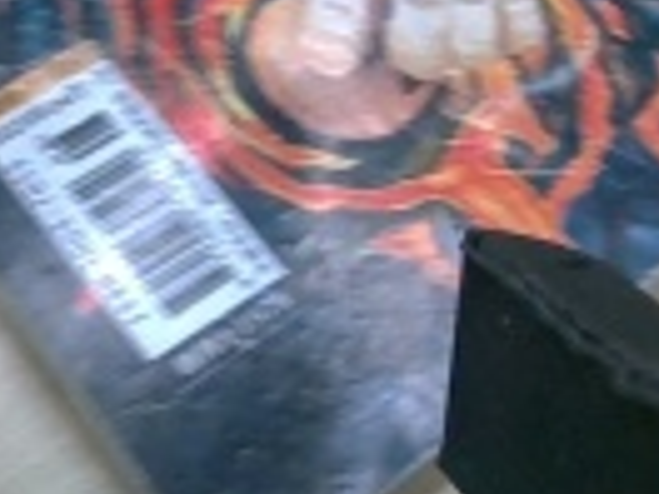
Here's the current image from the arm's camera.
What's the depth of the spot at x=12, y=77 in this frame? It's about 0.140 metres away.
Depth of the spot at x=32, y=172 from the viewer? About 0.135 metres.
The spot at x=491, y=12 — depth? It's about 0.159 metres away.
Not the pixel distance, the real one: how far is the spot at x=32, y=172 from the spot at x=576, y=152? 0.072 metres or so.
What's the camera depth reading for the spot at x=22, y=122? Somewhere near 0.138 metres.
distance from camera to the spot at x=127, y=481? Around 0.123 metres.
